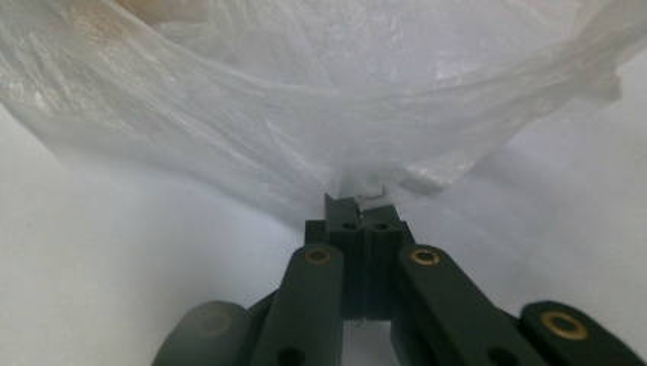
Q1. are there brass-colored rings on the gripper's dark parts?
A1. yes, there are

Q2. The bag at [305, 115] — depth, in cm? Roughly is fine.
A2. 15 cm

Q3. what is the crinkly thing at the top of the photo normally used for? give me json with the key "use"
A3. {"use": "holding or carrying items"}

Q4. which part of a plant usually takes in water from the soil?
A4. the roots

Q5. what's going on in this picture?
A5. a dark robotic gripper with its jaws closed is at the edge of a thin, see-through plastic bag on a white surface.

